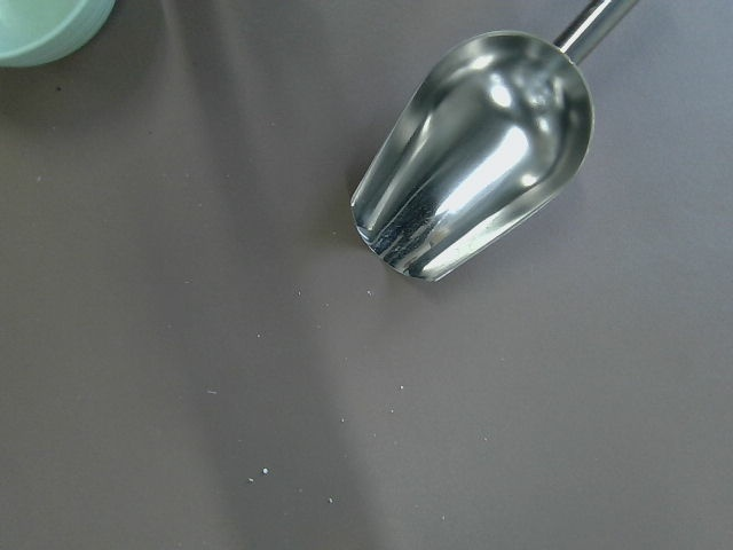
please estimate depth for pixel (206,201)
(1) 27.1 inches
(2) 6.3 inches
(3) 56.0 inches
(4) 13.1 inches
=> (4)
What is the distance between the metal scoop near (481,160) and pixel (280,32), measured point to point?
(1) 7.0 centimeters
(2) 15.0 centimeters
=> (2)
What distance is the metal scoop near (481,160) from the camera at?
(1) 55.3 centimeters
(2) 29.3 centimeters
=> (2)
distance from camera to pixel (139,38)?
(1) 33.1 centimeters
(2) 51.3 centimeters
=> (1)
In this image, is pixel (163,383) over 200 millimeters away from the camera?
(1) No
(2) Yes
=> (2)
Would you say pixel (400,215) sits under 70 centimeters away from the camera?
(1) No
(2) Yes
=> (2)
